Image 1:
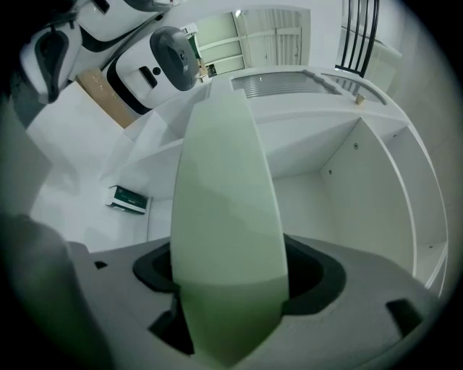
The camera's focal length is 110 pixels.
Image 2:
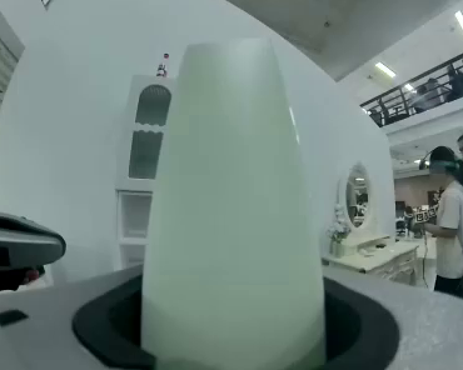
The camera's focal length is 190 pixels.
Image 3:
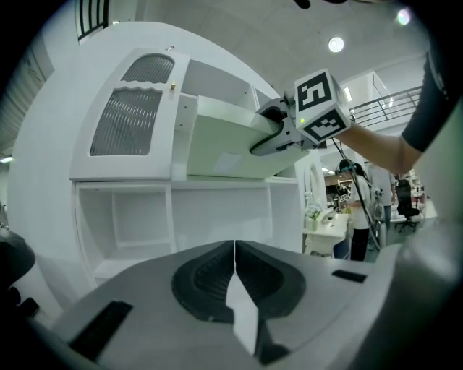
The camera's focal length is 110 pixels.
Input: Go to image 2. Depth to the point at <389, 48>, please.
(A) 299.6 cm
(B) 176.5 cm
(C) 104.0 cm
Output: A
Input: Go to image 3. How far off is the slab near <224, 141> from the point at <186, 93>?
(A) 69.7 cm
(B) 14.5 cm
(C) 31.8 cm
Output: A
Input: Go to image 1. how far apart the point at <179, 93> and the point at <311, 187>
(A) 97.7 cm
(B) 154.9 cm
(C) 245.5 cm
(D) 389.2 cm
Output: A
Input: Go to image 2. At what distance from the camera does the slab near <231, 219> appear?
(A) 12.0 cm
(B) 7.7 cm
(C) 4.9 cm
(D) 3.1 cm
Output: B
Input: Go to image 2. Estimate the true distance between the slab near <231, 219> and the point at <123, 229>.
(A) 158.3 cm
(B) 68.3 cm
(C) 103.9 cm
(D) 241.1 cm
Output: C
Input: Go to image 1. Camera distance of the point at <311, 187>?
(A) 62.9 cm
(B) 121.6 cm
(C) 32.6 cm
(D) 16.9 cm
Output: C
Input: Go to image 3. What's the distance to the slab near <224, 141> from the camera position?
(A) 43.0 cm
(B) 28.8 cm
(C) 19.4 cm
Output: C
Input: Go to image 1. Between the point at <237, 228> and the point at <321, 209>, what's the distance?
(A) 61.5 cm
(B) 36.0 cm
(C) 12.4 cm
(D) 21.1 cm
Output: B
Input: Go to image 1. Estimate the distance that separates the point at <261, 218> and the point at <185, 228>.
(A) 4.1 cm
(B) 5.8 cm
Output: B
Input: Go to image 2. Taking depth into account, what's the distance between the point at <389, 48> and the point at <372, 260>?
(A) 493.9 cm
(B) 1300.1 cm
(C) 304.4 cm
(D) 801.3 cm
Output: A
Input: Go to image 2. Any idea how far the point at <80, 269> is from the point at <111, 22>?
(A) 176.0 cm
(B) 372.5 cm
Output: A
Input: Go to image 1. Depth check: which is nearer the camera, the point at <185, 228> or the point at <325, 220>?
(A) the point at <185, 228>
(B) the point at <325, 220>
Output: A
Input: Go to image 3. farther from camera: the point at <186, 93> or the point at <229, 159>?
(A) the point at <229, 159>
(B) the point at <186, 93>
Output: B
